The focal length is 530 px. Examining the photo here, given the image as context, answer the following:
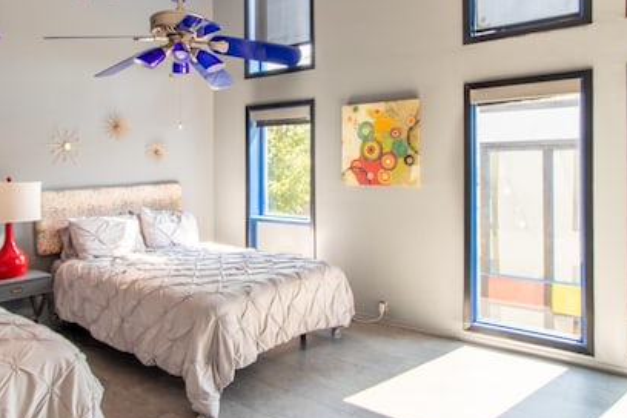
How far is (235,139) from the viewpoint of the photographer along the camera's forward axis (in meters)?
5.67

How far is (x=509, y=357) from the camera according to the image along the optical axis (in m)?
3.94

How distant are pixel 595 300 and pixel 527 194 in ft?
2.91

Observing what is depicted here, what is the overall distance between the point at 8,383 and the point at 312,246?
3.30 m

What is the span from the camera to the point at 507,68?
391cm

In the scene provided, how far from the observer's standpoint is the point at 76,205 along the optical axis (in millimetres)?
4657

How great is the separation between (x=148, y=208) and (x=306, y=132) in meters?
1.73

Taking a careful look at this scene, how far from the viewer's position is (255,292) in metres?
3.45

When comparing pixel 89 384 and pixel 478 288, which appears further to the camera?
pixel 478 288

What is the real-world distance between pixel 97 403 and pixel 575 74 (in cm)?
351

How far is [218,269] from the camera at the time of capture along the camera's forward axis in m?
3.91

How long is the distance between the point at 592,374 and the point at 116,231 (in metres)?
3.76

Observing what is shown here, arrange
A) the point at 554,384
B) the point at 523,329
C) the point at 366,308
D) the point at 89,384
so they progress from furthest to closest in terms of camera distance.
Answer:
the point at 366,308 > the point at 523,329 > the point at 554,384 > the point at 89,384

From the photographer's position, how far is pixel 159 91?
5325 mm

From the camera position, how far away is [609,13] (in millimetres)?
3471

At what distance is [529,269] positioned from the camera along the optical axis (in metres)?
4.16

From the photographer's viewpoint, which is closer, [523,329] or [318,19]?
[523,329]

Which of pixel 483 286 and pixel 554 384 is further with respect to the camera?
pixel 483 286

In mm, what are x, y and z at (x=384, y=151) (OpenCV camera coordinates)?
(606, -498, 4518)

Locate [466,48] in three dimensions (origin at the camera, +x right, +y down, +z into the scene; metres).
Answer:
(1.18, -1.25, 4.08)

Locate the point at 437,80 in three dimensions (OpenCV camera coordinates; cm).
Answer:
(99, -104, 424)

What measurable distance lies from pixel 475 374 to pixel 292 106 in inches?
114

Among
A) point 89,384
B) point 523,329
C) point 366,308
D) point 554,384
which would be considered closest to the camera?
point 89,384
